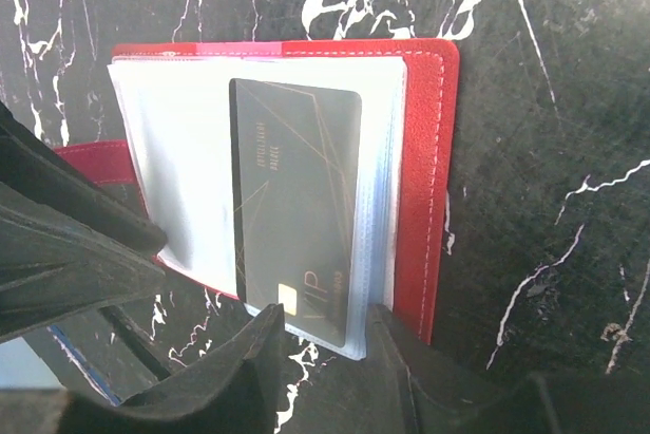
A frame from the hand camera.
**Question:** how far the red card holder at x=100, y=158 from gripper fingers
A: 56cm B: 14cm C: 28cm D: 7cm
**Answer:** B

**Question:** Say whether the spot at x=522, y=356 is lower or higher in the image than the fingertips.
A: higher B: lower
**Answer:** B

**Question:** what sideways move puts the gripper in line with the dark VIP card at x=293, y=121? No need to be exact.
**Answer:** left 1cm

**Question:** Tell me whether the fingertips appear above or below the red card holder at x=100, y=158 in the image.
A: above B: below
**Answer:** B

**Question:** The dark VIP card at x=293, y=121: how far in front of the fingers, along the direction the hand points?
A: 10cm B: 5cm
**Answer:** B

